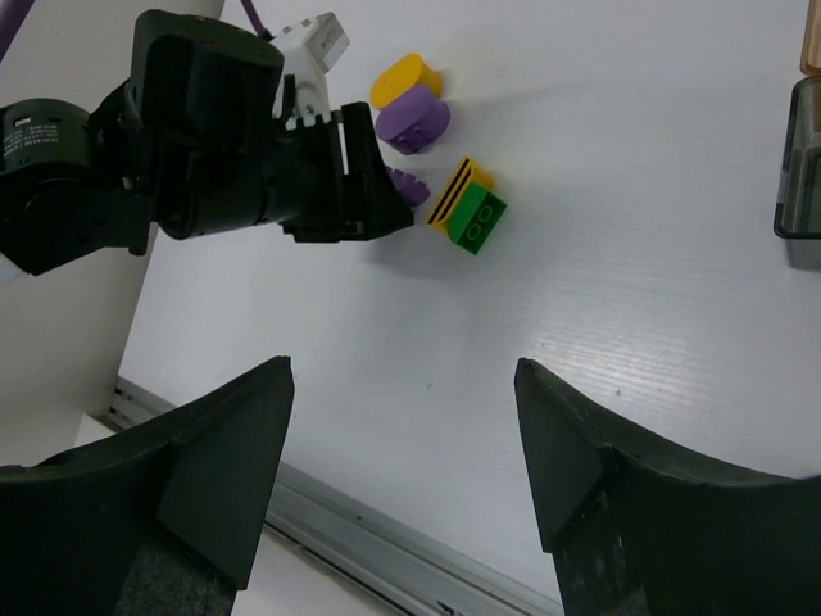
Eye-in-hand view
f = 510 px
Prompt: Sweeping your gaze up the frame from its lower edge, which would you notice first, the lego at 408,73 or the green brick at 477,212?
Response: The green brick.

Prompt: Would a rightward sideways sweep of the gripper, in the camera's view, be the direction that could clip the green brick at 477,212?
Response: Yes.

